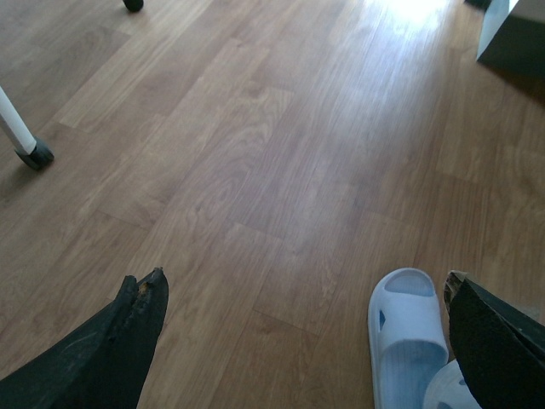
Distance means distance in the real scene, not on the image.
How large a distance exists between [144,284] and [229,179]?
54.2 centimetres

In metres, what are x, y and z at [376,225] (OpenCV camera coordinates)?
(0.179, 0.028, 0.582)

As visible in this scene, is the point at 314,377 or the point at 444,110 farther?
the point at 444,110

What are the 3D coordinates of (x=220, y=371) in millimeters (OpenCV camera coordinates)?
(-71, 224, 465)

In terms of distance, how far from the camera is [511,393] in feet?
0.243

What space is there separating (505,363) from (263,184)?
0.553m

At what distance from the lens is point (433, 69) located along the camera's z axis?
0.783 meters

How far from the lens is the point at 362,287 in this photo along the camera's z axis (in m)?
0.528

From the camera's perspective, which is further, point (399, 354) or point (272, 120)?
point (272, 120)

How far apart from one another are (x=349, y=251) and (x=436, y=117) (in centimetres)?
36.9

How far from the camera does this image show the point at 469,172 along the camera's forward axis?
0.637 metres

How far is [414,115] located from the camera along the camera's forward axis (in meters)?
0.704

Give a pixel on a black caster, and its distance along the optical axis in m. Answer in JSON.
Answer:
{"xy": [37, 156], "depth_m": 0.615}

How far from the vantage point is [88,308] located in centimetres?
50.8

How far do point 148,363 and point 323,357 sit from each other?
0.438 m

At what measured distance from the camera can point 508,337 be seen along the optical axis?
75mm

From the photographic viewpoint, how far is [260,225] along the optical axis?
57.9cm

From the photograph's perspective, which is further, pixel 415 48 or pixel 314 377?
pixel 415 48
